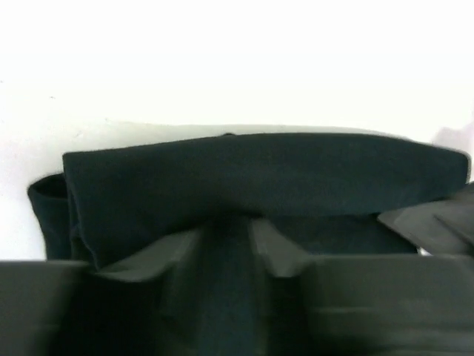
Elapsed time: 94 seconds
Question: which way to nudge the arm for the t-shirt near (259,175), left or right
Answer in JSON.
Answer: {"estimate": "right"}

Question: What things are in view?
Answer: Dark folded cloth, white surface, gripper parts

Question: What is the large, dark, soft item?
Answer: A piece of cloth, possibly a garment

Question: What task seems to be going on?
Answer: A gripper seems to be folding or handling a piece of fabric.

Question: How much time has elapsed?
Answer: 94 seconds

